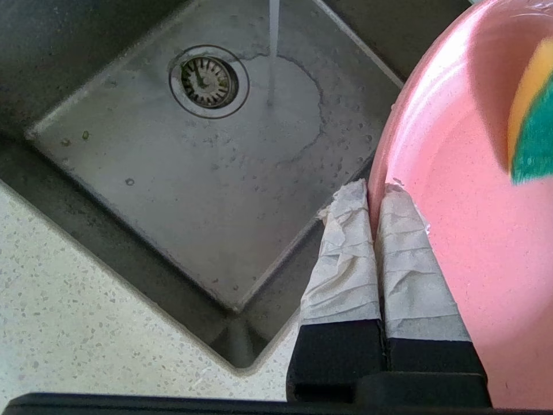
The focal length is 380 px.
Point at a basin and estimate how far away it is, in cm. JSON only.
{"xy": [185, 174], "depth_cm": 55.7}
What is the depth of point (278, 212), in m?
0.582
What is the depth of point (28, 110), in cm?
48.1
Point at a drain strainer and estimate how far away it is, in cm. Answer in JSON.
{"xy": [208, 78], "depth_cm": 58.7}
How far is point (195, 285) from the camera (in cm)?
53.4
